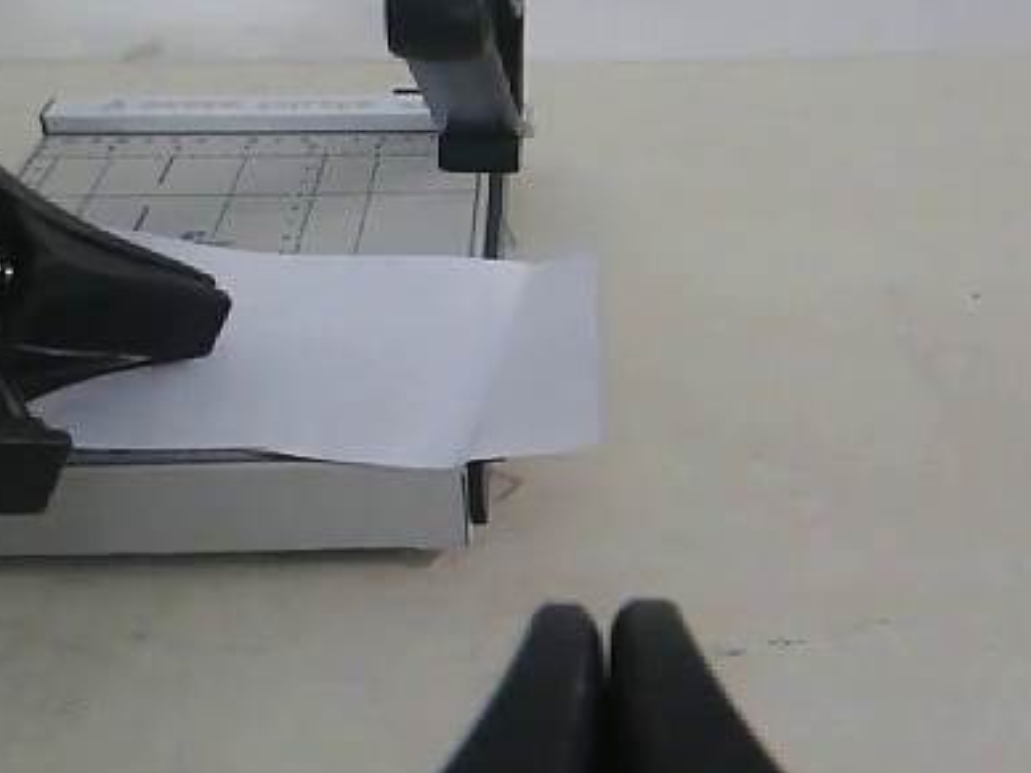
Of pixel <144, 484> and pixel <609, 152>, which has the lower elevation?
pixel <609, 152>

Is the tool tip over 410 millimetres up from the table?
no

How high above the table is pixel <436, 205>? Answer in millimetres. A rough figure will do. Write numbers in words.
thirty-seven millimetres

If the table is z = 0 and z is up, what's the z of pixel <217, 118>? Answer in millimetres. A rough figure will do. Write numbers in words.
forty-two millimetres

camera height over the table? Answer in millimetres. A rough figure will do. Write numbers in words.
two hundred seventy-eight millimetres

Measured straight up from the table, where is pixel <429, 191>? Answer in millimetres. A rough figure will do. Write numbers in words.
thirty-seven millimetres

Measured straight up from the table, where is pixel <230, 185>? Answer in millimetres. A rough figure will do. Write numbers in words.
thirty-six millimetres

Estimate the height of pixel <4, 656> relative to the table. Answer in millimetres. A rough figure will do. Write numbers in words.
zero millimetres

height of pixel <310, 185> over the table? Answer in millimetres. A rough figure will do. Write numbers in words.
thirty-six millimetres

